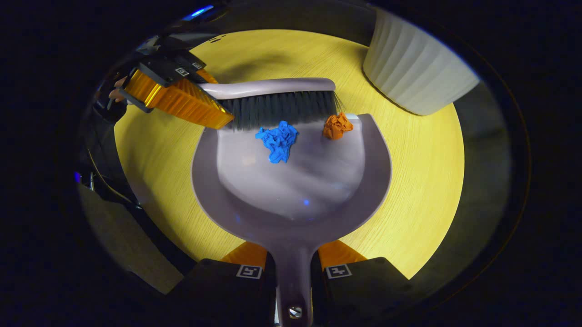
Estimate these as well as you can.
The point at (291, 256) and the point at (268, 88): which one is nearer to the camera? the point at (291, 256)
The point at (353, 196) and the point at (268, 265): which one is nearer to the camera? the point at (268, 265)
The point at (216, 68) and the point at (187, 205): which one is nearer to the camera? the point at (187, 205)
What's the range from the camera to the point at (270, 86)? 5.1 inches
